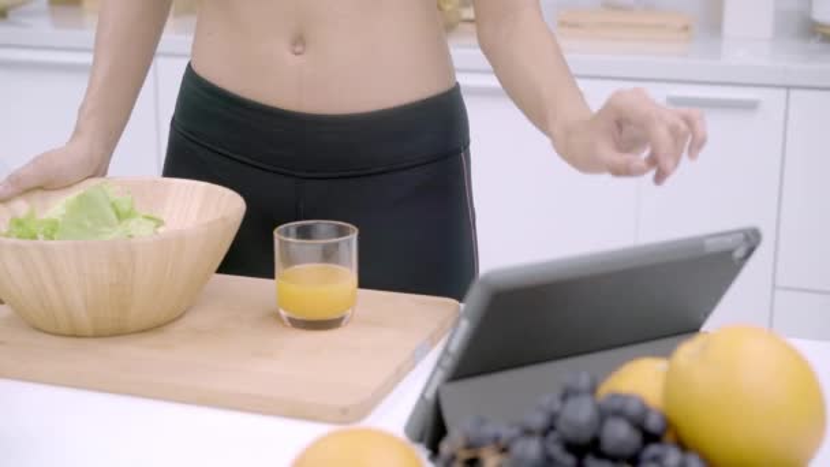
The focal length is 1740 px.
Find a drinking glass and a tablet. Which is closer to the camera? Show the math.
Drinking glass: pixel (316, 273), depth ≈ 143.9 cm
Tablet: pixel (583, 310), depth ≈ 120.7 cm
Comparison: 120.7 < 143.9
Closer to the camera: tablet
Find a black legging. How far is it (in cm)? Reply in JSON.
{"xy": [339, 182], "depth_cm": 167.4}
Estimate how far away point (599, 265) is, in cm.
117.5
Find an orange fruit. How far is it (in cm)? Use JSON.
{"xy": [638, 380], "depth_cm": 113.5}
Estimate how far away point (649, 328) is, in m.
1.255
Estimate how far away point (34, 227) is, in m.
1.430
